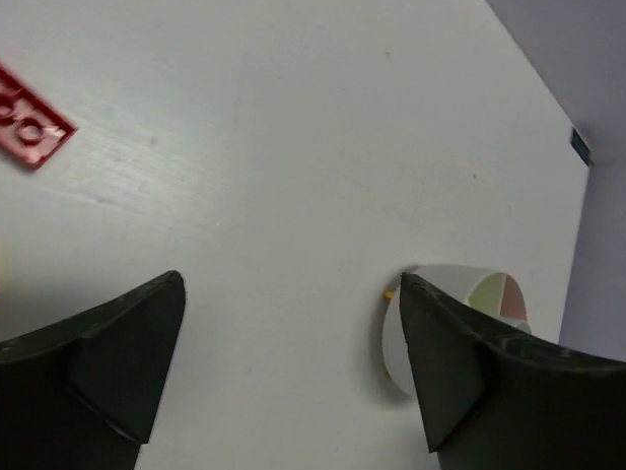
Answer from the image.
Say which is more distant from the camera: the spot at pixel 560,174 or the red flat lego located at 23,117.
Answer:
My answer is the spot at pixel 560,174.
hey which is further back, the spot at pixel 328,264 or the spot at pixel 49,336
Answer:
I'd go with the spot at pixel 328,264.
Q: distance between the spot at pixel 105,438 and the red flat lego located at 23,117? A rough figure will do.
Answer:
About 195 mm apart.
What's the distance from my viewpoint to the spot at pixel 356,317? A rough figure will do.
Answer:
It's 400 mm away.
